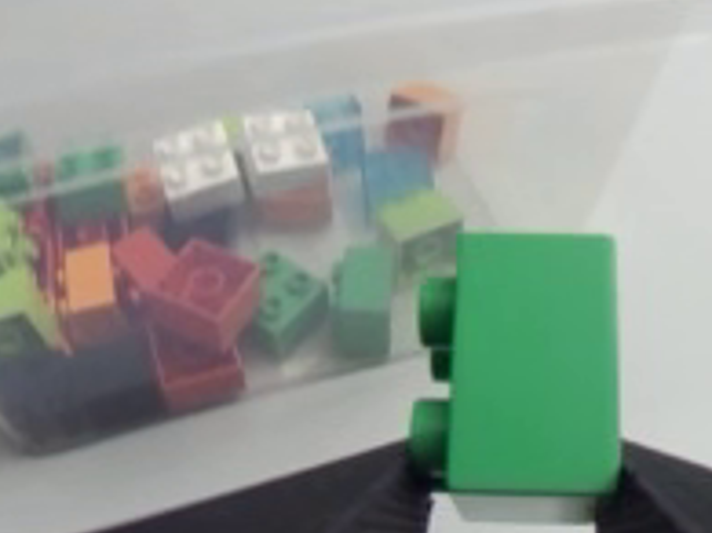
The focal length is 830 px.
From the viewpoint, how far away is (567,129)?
0.244 m

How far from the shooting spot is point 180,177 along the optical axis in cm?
21.0

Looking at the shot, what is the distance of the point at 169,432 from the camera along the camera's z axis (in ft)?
1.024

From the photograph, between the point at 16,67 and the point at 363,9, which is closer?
the point at 16,67

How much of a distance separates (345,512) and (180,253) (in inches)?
6.88

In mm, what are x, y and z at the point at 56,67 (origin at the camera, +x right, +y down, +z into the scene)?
(-135, -85, 342)

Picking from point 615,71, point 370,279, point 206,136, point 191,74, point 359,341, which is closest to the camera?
point 191,74

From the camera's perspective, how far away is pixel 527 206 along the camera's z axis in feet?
0.890

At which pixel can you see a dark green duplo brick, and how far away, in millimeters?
[542,355], 101 millimeters

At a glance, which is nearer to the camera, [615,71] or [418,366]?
[615,71]

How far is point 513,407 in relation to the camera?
100 millimetres

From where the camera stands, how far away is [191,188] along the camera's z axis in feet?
0.706

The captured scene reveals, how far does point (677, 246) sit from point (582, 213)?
110mm

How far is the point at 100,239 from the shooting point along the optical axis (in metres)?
0.222

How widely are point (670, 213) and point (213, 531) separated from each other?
36.1 cm

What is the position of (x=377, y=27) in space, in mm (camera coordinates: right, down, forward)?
(4, -53, 180)

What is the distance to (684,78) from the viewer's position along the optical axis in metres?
0.455

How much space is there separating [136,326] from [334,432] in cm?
9.1
